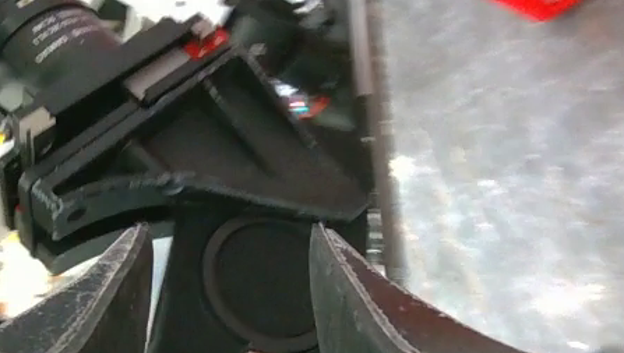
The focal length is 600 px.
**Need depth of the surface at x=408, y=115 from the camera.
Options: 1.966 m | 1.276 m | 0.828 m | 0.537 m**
0.537 m

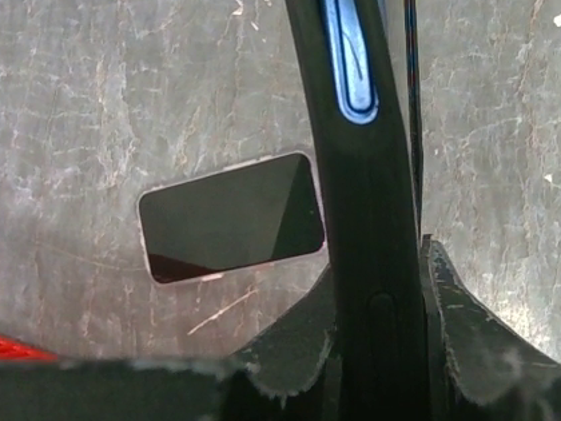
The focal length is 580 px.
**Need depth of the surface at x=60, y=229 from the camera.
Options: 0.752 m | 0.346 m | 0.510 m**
0.510 m

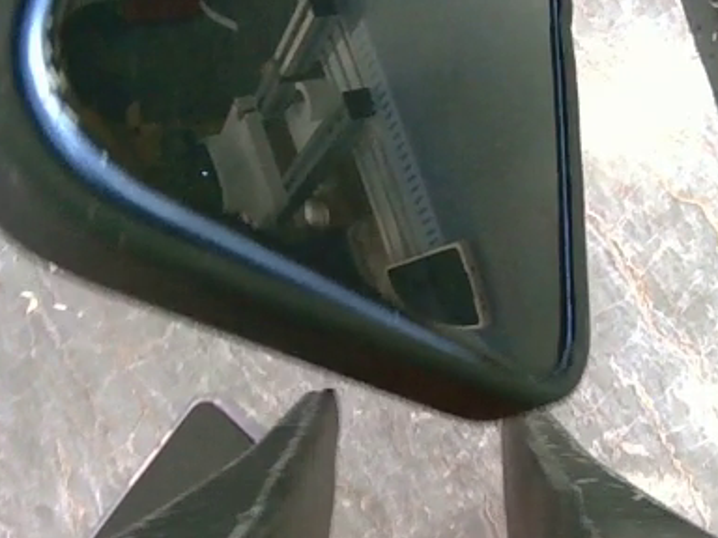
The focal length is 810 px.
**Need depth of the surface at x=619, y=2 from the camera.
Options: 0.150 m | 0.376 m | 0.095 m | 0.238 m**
0.376 m

